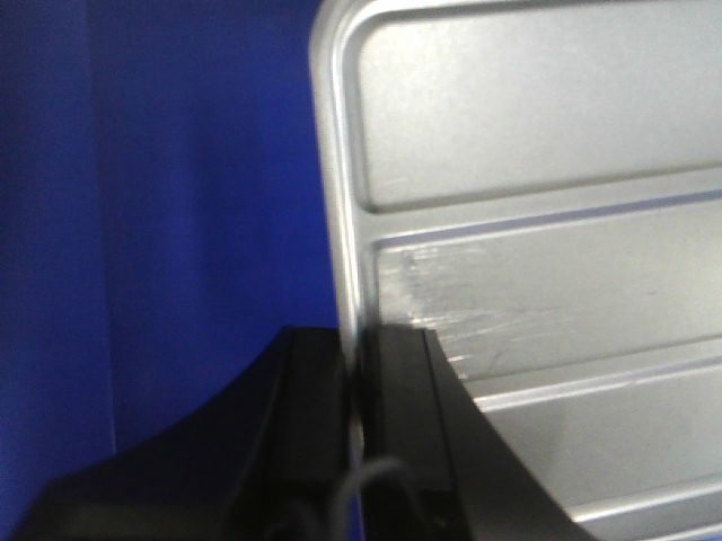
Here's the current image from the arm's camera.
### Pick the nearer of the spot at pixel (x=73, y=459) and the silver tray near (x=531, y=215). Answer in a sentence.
The silver tray near (x=531, y=215) is the nearer one.

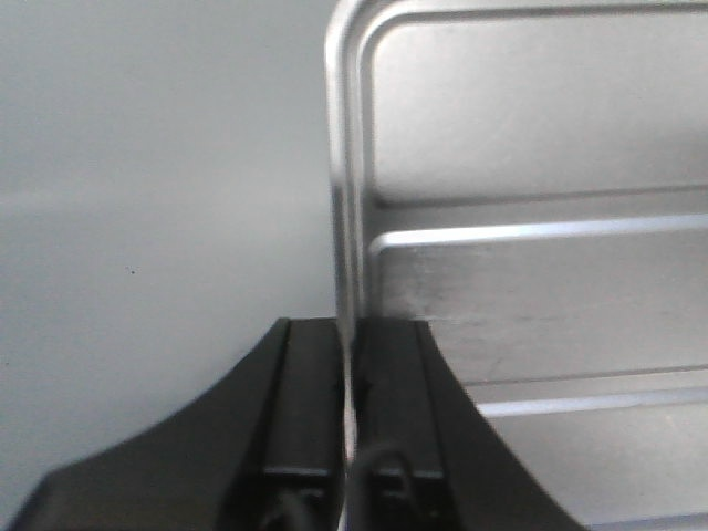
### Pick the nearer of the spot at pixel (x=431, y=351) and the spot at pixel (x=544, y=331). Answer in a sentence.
The spot at pixel (x=431, y=351) is the nearer one.

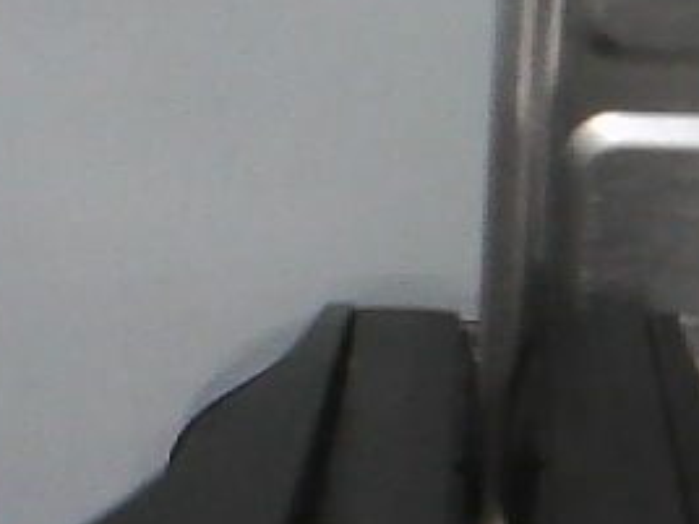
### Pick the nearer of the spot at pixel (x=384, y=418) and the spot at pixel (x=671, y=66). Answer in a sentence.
The spot at pixel (x=384, y=418) is the nearer one.

